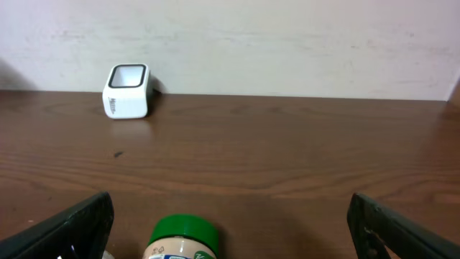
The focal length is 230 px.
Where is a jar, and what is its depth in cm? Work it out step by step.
Location: (184, 239)
Edges: (151, 236), (217, 236)
Apparent size = 217 − 151 = 66 px
Physical size ≈ 5.9 cm
Distance = focal length × physical size ÷ apparent size = 230 × 5.9 ÷ 66 = 20.6 cm
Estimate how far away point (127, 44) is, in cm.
56.2
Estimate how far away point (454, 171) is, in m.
0.369
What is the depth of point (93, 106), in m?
0.554
